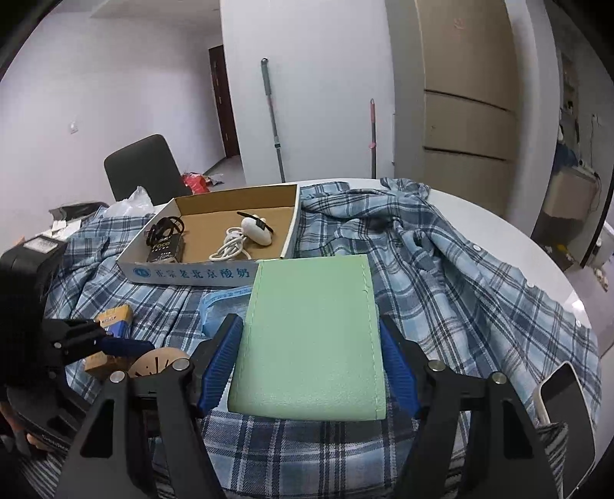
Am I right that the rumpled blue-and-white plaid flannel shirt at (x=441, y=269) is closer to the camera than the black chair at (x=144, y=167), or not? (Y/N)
Y.
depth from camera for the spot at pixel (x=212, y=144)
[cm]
I'd say 333.1 centimetres.
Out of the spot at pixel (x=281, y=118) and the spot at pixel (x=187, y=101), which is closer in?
The spot at pixel (x=281, y=118).
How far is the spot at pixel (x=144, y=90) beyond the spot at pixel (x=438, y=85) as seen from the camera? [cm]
Around 96.6 centimetres, I think.
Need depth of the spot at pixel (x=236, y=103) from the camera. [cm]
It's roughly 114.4 centimetres from the lens.
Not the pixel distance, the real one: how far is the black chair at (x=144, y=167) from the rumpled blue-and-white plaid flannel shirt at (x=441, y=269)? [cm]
Close to 119.5 centimetres.
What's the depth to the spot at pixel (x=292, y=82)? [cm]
106.1 centimetres or so.
